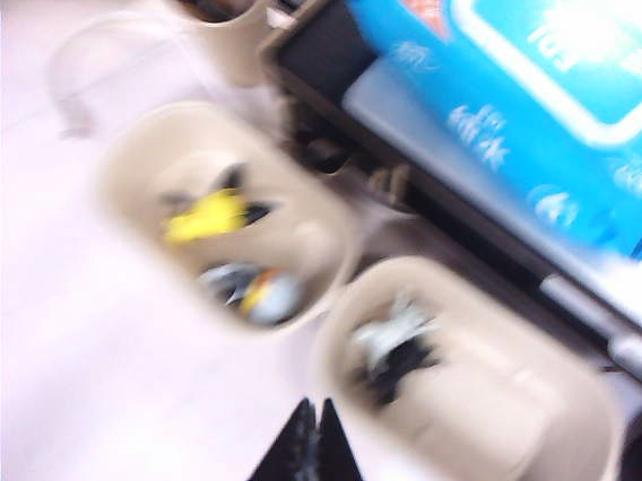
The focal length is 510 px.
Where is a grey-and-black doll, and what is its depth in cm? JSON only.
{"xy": [390, 351], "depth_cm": 35.1}
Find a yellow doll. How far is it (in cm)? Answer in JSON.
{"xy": [206, 218], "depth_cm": 37.0}
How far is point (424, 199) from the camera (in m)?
0.353
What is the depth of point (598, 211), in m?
0.244
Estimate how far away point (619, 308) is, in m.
0.265
